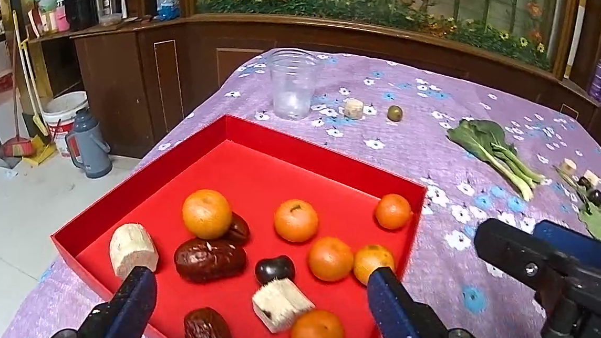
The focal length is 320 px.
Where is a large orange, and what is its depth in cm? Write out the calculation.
Location: (206, 211)
Edge pixels: (206, 189), (206, 239)
Size in the image = 239 − 189 = 50 px
Physical size ≈ 3.5 cm
Distance from the camera = focal length × physical size ÷ size in the image = 320 × 3.5 ÷ 50 = 22.4 cm
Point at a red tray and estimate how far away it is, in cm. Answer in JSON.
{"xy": [259, 166], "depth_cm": 34.4}
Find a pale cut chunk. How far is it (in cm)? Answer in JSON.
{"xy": [131, 247], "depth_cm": 21.0}
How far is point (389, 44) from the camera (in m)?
1.19
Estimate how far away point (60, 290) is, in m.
0.21
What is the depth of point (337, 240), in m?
0.23
